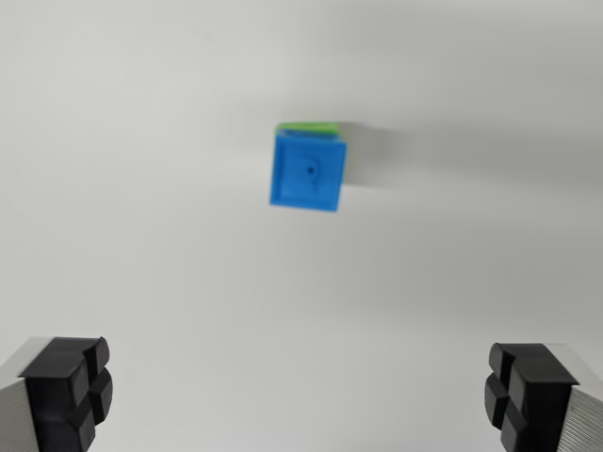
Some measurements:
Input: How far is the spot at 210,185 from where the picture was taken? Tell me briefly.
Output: Roughly 46.7 cm from the viewpoint.
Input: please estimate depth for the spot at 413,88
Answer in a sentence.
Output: The spot at 413,88 sits about 44.0 cm away.
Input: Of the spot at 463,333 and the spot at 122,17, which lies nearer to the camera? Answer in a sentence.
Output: The spot at 122,17 is closest.
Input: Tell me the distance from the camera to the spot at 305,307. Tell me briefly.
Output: Roughly 50.5 cm from the viewpoint.
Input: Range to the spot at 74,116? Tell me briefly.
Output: Depth: 44.8 cm.
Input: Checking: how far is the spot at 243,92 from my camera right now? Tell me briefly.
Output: 44.2 cm.
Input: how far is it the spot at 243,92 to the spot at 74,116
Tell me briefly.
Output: About 15.9 cm.
